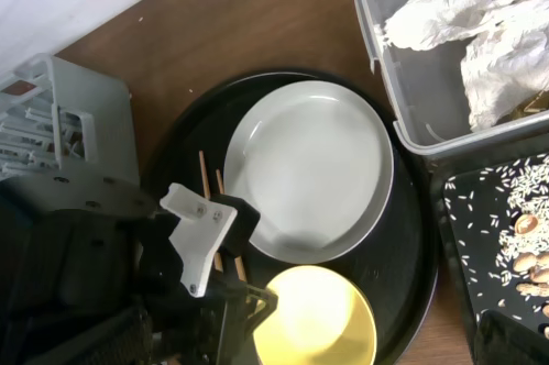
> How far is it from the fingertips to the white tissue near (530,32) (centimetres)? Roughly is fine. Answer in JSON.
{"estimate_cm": 32}
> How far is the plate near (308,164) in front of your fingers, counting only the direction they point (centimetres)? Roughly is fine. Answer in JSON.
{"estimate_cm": 29}
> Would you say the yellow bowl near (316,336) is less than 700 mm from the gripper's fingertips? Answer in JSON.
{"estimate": true}
